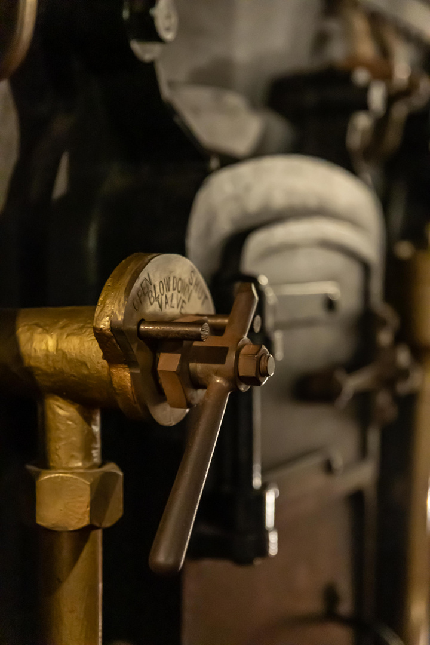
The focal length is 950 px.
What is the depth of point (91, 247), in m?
0.76
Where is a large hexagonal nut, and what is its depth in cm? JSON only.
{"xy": [77, 497], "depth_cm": 62.7}
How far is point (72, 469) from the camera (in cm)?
63.5
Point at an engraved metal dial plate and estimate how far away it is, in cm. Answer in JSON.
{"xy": [147, 304], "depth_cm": 59.6}
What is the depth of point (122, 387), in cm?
59.7
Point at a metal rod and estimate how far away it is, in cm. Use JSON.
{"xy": [188, 482], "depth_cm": 53.5}
